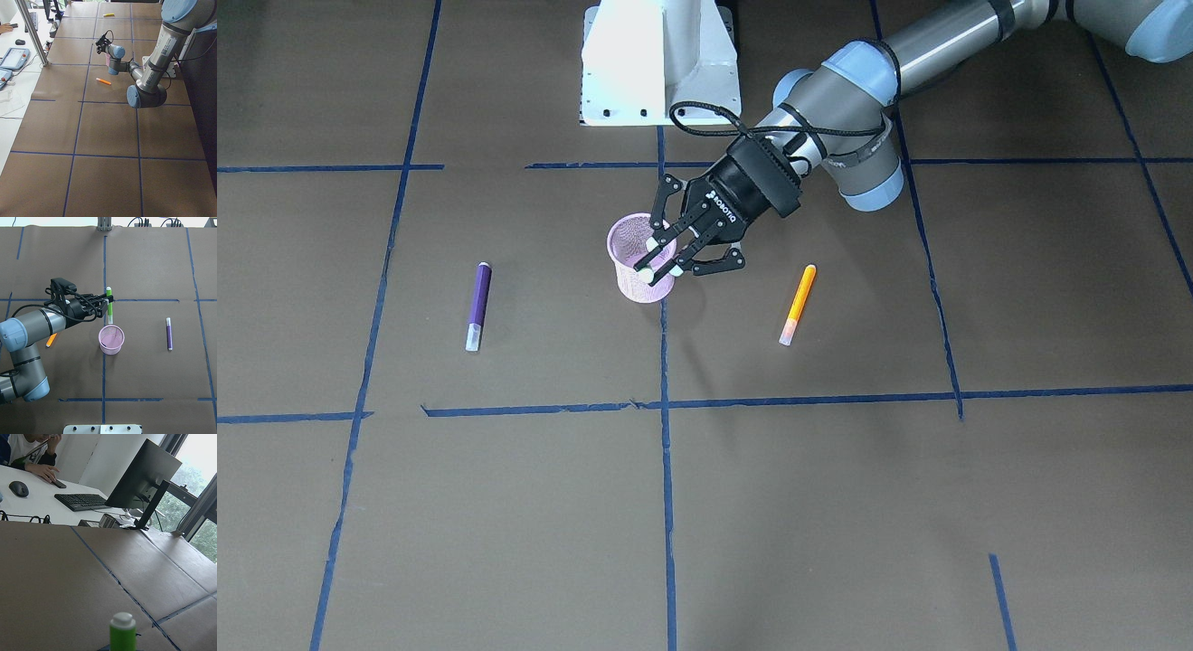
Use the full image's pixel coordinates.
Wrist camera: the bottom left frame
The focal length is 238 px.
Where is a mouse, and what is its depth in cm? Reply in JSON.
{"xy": [19, 489], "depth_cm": 102.0}
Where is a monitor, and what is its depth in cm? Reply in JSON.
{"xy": [142, 477], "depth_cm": 107.5}
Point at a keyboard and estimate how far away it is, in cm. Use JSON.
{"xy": [80, 501], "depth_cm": 128.3}
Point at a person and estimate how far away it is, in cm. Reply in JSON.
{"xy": [19, 444], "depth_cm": 128.5}
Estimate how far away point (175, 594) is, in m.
0.73
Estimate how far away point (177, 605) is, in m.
0.68
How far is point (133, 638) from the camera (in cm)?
15.2
